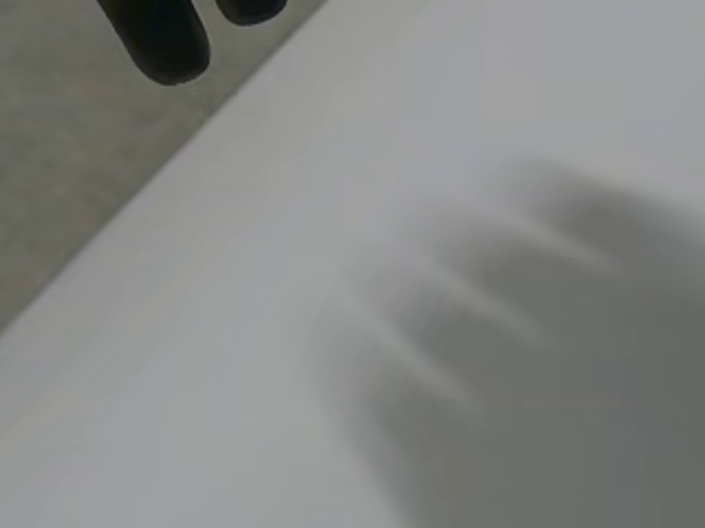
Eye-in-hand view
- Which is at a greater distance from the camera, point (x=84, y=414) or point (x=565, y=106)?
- point (x=84, y=414)
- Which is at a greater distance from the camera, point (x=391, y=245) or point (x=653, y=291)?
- point (x=391, y=245)
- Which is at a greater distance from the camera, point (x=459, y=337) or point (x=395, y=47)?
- point (x=395, y=47)
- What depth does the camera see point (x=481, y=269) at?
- 0.239 m
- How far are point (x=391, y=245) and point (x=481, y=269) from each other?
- 0.051 m
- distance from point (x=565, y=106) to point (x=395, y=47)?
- 0.165 m
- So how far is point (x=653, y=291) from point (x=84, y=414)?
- 0.266 m
